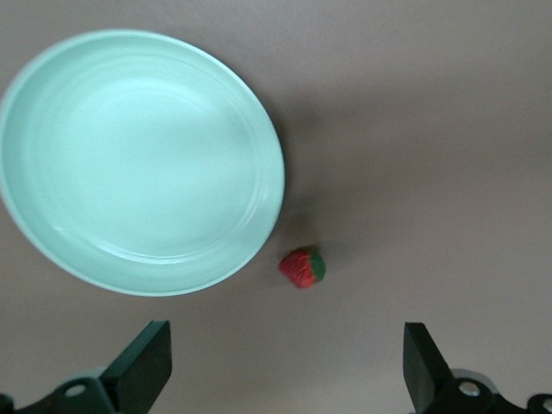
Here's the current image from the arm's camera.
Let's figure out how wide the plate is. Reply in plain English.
About 20 cm across.
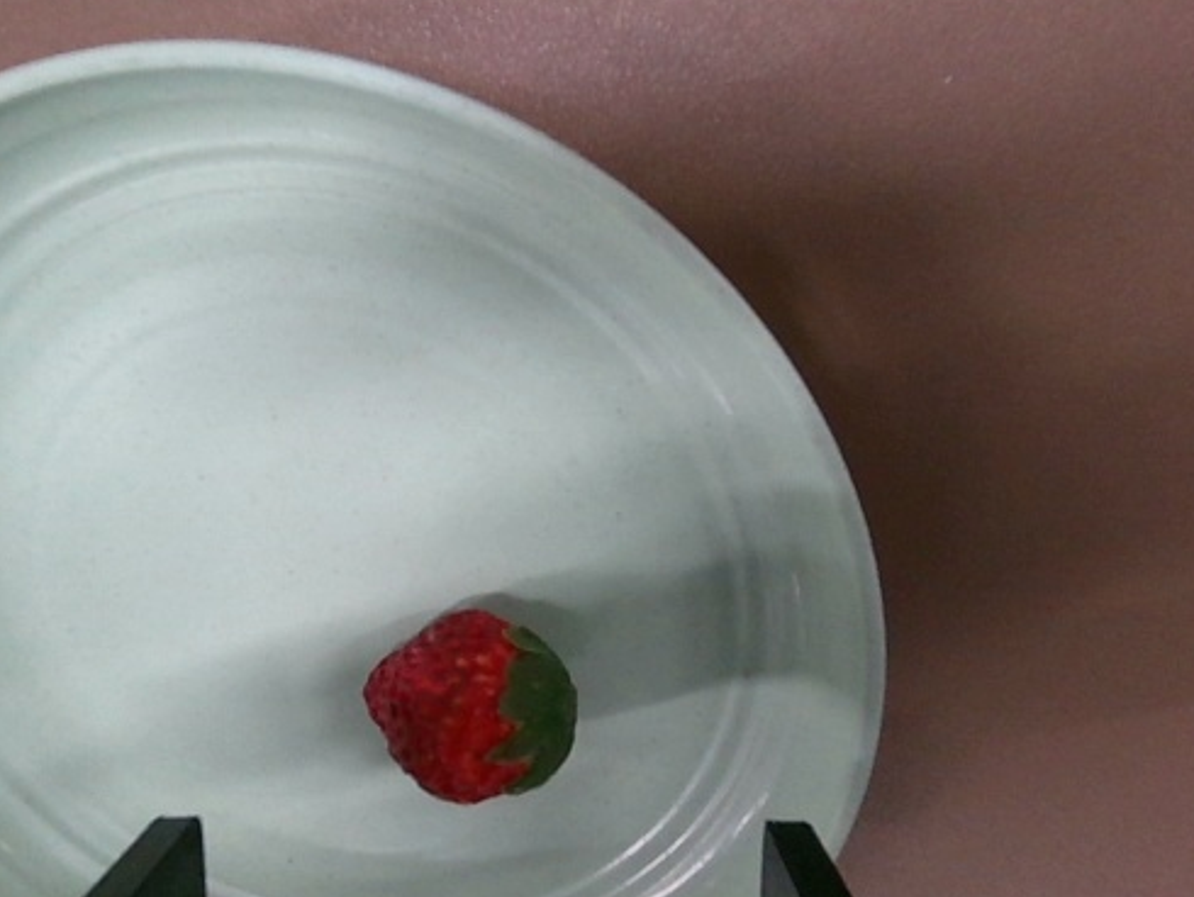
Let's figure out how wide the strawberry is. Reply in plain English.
About 3 cm across.
